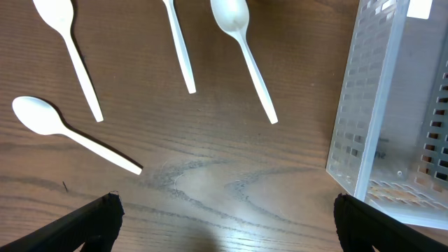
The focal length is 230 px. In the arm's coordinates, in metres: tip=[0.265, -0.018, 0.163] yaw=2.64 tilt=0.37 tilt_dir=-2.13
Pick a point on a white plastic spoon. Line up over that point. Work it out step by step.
White plastic spoon: pixel (36, 113)
Going straight down, the gripper lands at: (221, 141)
Error right in the picture ≈ -0.217 m
Error up in the picture ≈ 0.032 m
Picture right, in the arm's axes = (cos(yaw), sin(yaw)) = (cos(2.64), sin(2.64)) = (-0.877, 0.481)
Picture up, in the arm's axes = (-sin(yaw), cos(yaw)) = (-0.481, -0.877)
Move = error right × picture right + error up × picture up = -0.217 × (-0.877, 0.481) + 0.032 × (-0.481, -0.877) = (0.175, -0.132) m
Target = tip + move = (0.265, -0.018) + (0.175, -0.132) = (0.440, -0.150) m
Length of the move = √(0.175² + (-0.132)²) = 0.219 m
Lined up to begin with (within 0.02 m)? 0.219 ≥ 0.02, so no
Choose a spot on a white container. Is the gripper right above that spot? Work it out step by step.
White container: pixel (388, 162)
Going straight down, the gripper lands at: (221, 141)
Error right in the picture ≈ 0.201 m
Error up in the picture ≈ -0.022 m
Picture right, in the arm's axes = (cos(yaw), sin(yaw)) = (cos(2.64), sin(2.64)) = (-0.877, 0.481)
Picture up, in the arm's axes = (-sin(yaw), cos(yaw)) = (-0.481, -0.877)
Move = error right × picture right + error up × picture up = 0.201 × (-0.877, 0.481) + (-0.022) × (-0.481, -0.877) = (-0.166, 0.116) m
Target = tip + move = (0.265, -0.018) + (-0.166, 0.116) = (0.099, 0.098) m
Length of the move = √((-0.166)² + 0.116²) = 0.203 m
Lined up (within 0.02 m)? 0.203 ≥ 0.02, so no
